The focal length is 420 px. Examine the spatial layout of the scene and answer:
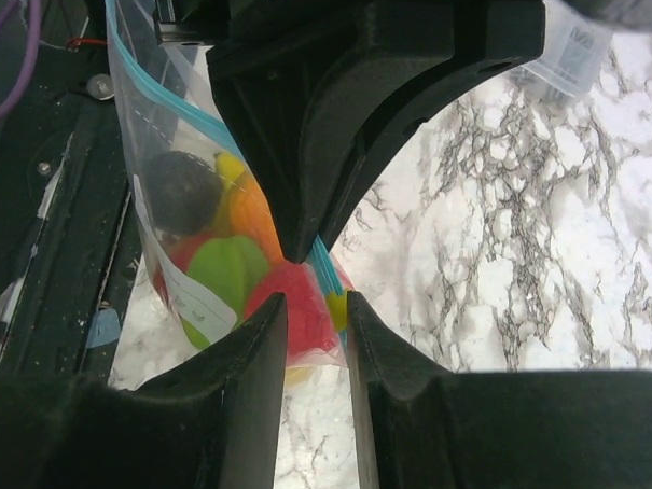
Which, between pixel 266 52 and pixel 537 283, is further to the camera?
pixel 537 283

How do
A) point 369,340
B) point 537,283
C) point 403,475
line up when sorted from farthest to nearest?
point 537,283, point 369,340, point 403,475

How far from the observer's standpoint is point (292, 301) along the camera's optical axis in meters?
0.250

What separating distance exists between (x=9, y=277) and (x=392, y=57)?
423mm

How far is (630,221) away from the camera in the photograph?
495 millimetres

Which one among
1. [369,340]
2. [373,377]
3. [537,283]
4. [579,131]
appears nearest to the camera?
[373,377]

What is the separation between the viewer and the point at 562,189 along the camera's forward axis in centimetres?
49.2

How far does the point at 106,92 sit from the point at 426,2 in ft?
1.452

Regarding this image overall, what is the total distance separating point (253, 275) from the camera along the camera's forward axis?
0.906ft

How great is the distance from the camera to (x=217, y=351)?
0.092m

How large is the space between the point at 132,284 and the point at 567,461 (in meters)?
0.426

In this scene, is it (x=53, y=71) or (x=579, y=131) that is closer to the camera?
(x=53, y=71)

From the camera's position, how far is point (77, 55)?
442 millimetres

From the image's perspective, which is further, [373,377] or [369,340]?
[369,340]

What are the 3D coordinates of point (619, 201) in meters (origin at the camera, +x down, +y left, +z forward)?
(-0.051, -0.354, 0.500)

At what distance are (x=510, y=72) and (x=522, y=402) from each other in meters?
0.584

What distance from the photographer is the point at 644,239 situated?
49.1 cm

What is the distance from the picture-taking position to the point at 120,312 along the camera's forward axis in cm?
39.6

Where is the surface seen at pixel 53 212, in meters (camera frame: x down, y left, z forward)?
(-0.030, 0.257, 0.398)

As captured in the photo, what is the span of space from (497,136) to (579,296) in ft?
0.673

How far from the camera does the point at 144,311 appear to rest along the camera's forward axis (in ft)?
1.273

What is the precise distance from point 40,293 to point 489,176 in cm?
47.2

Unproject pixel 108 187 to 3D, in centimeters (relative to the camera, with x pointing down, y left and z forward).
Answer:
(-5.5, 21.4, 41.6)
